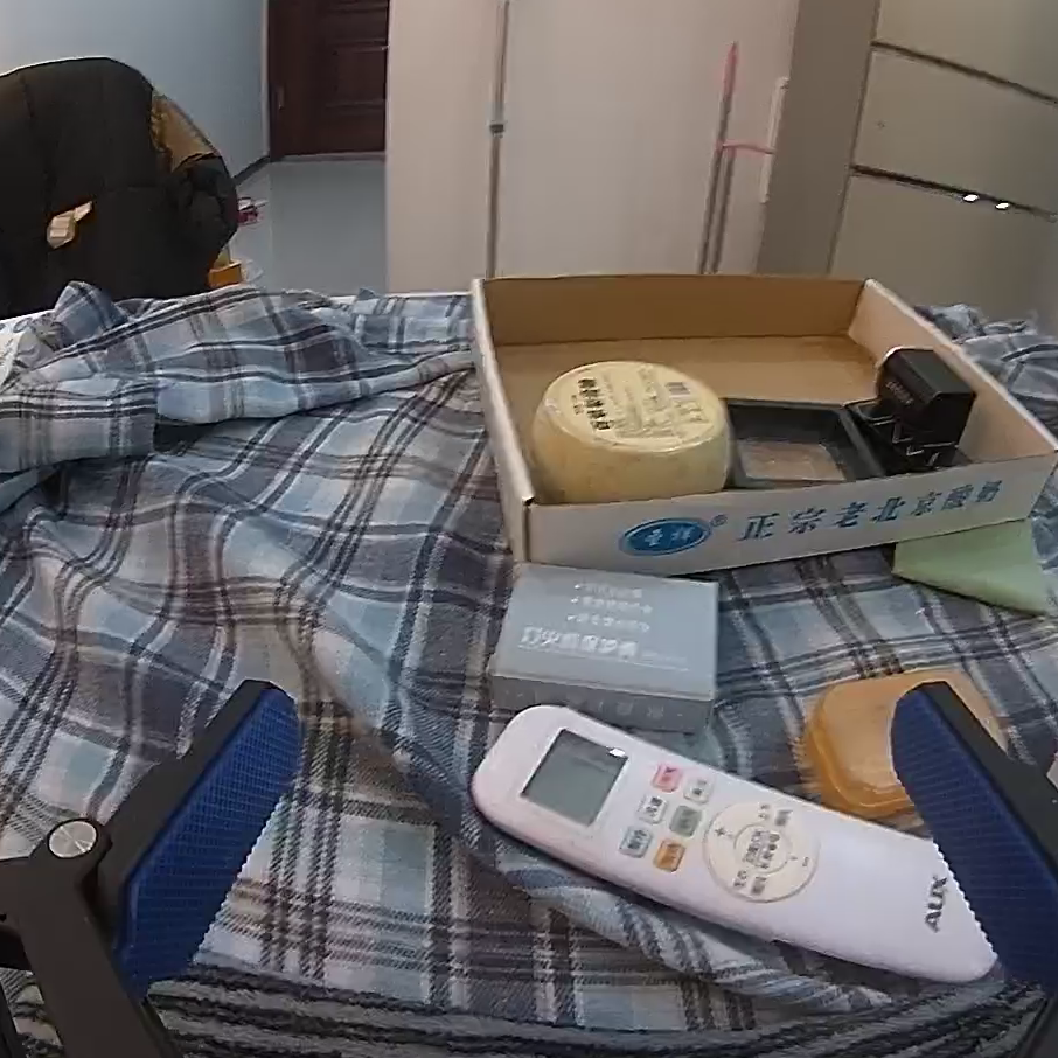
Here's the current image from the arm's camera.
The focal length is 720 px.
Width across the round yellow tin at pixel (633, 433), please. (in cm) Just about 7.0 cm.
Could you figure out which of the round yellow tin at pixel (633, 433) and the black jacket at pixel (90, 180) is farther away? It's the black jacket.
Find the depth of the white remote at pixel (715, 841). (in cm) It's roughly 16.0 cm from the lens.
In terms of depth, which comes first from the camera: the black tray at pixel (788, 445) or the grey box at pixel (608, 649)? It's the grey box.
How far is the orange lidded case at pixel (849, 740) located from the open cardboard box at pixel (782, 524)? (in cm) It comes to 8.8 cm.
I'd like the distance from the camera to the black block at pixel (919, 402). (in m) 0.296 m.
